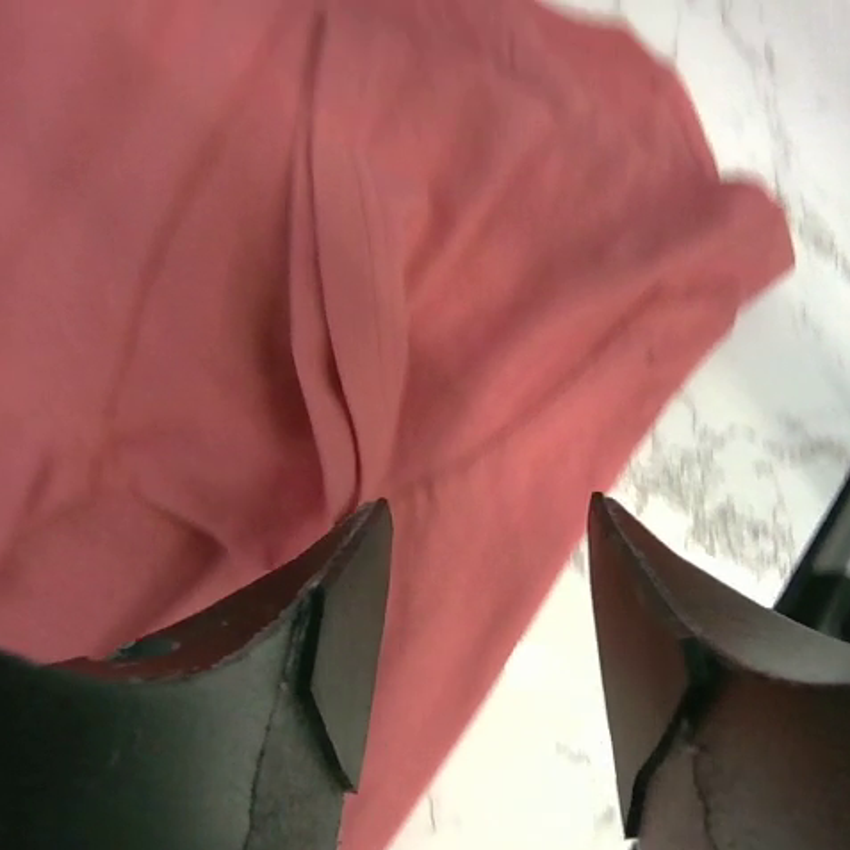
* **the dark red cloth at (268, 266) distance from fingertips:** 12.2 centimetres
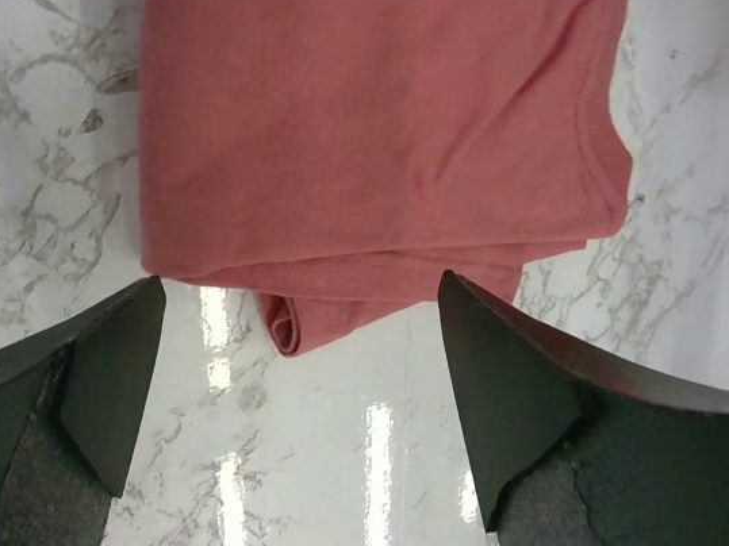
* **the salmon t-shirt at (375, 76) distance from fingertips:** 8.8 centimetres
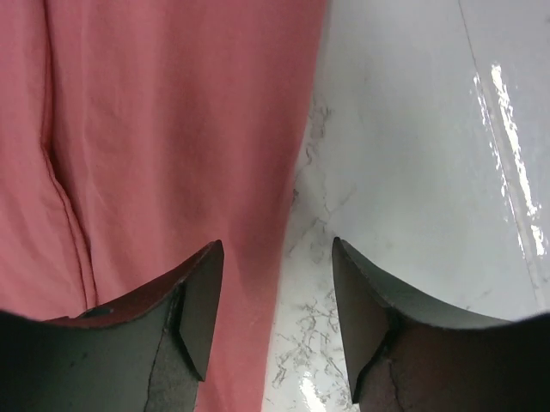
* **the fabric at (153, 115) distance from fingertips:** 8.2 centimetres
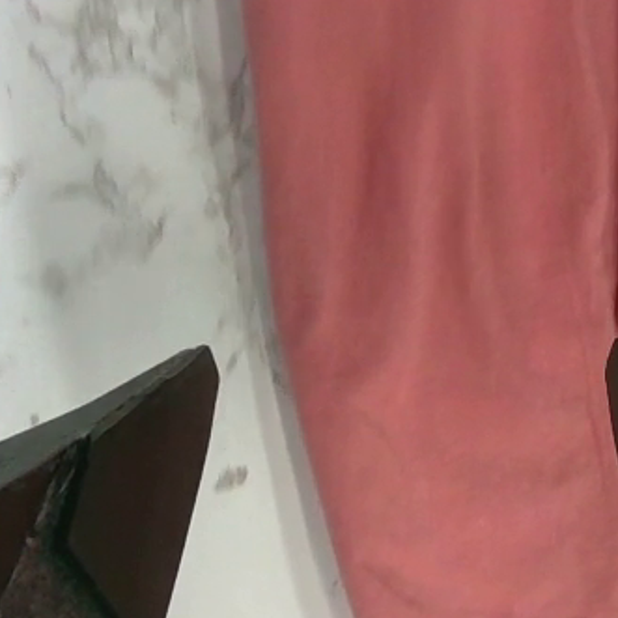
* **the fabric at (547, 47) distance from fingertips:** 14.2 centimetres
